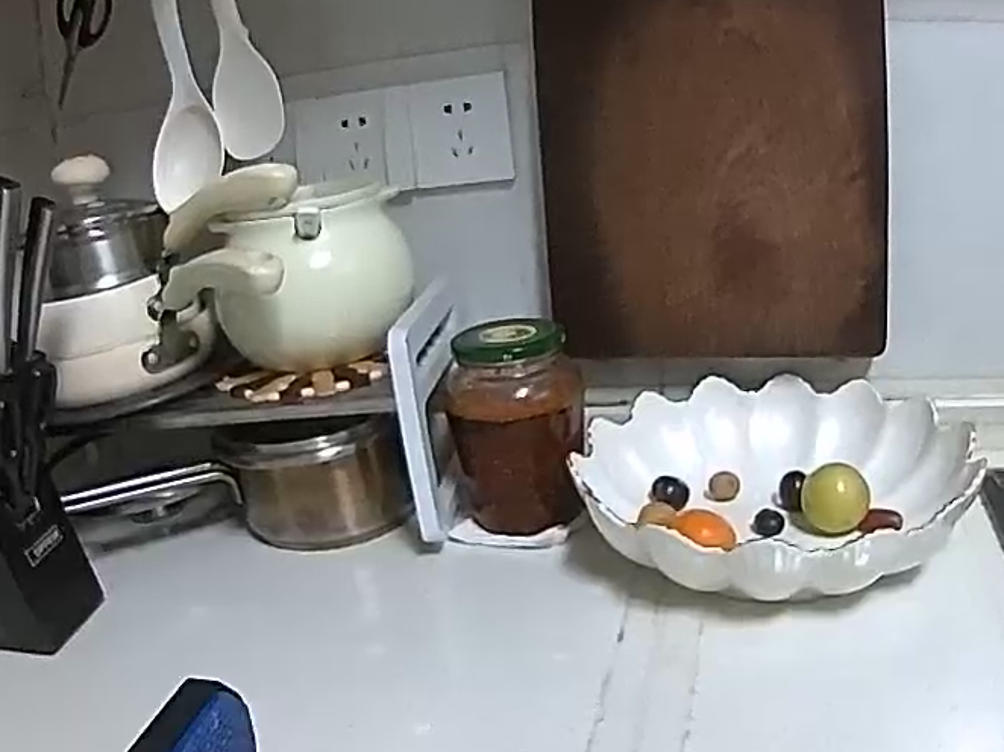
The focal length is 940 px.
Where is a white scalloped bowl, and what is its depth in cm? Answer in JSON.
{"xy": [919, 461], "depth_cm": 67.4}
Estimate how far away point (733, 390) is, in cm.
75.5
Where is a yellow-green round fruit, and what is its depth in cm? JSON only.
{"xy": [836, 495], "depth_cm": 61.7}
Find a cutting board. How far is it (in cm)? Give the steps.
Position in the image: (709, 44)
Edges: (538, 122), (884, 106)
Size in the image = √((884 - 538)² + (122 - 106)²) = 346 px
Real size ≈ 26.3 cm
Depth = focal length × real size / size in the image = 940 × 26.3 / 346 = 71.5 cm
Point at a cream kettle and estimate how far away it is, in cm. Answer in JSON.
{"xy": [305, 276], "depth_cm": 62.5}
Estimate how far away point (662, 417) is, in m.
0.727
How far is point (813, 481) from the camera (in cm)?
62.5
